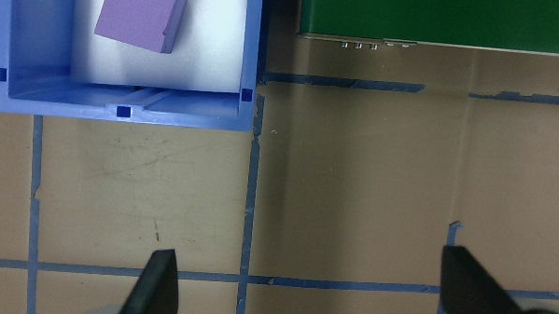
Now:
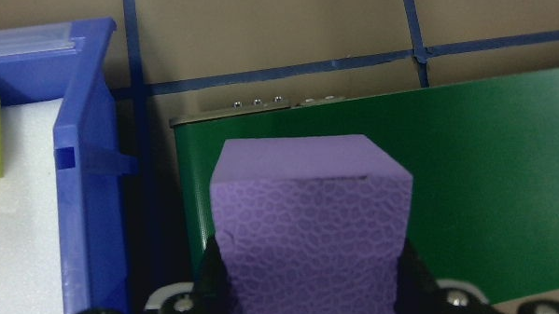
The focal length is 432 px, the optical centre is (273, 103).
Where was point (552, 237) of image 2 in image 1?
[534, 17]
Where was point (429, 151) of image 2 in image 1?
out of view
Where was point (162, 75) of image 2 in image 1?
out of view
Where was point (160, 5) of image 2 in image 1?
out of view
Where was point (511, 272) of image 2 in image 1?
[502, 29]
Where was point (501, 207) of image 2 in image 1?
out of view
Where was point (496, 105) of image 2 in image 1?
out of view
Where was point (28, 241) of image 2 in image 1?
out of view
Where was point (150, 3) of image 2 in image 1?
out of view
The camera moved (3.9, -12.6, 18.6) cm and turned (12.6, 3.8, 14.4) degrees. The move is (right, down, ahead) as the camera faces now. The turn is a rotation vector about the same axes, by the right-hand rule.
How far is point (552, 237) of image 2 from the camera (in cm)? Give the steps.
In image 1: (534, 17)
Lens distortion: small
Without the rotation = (534, 17) rotated by (-12.6, -3.8, -14.4) degrees = (473, 59)
Disparity in y = 59 - 237 = -178 px
Pixels from centre = 59 - 103 = -44 px
Depth = (focal length × move down - pixels from centre × move ahead) / disparity = (432 × (-12.6) - (-44) × 18.6) / (-178) = (-5443.2 - (-818.4)) / (-178) = -4624.8 / (-178) = 26.0 cm
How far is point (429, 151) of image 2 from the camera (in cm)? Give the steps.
In image 1: out of view, so can't triangulate
Estimated depth ≈ 25.7 cm
